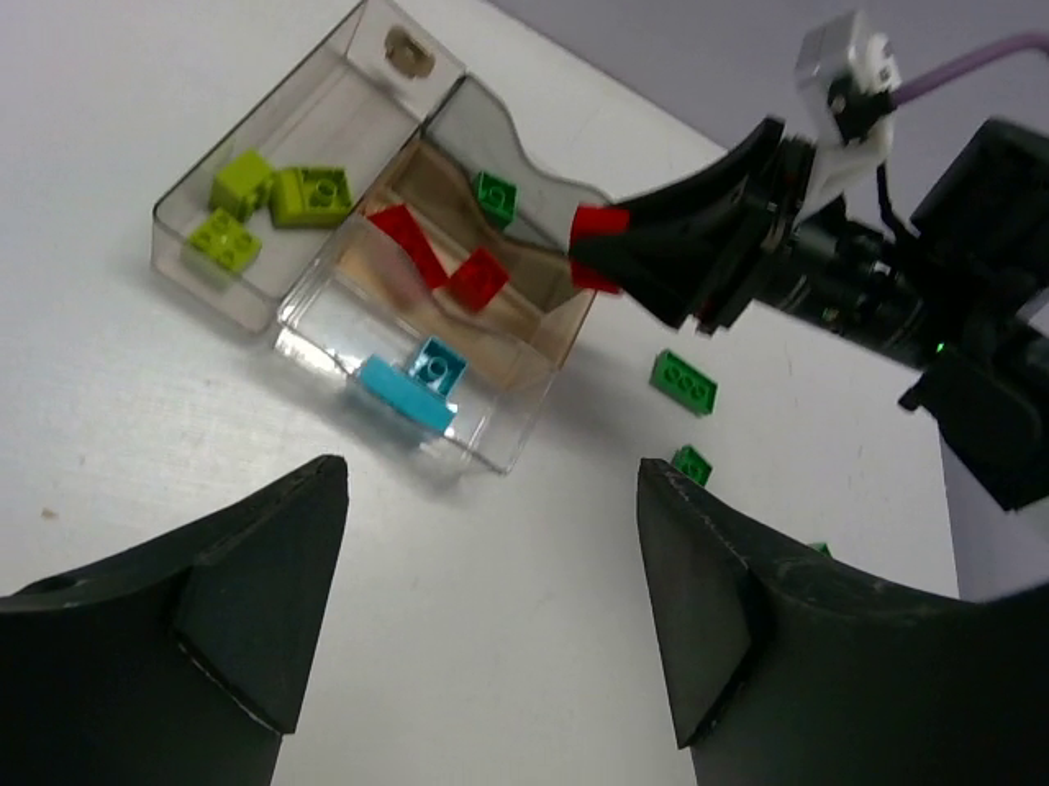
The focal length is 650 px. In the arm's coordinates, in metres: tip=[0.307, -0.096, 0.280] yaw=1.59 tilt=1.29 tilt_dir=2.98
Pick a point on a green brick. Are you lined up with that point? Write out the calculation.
Green brick: at (676, 377)
Spot straight below the gripper: (254, 567)
Error right in the picture ~ 0.319 m
Error up in the picture ~ 0.176 m
Picture right, in the arm's axes = (cos(yaw), sin(yaw)) = (cos(1.59), sin(1.59)) = (-0.019, 1.000)
Picture up, in the arm's axes = (-sin(yaw), cos(yaw)) = (-1.000, -0.019)
Move = error right * picture right + error up * picture up = 0.319 * (-0.019, 1.000) + 0.176 * (-1.000, -0.019) = (-0.182, 0.316) m
New position = tip + move = (0.307, -0.096) + (-0.182, 0.316) = (0.125, 0.220) m
Length of the move = sqrt((-0.182)**2 + 0.316**2) = 0.365 m
Lined up (within 0.02 m)? 0.365 >= 0.02, so no
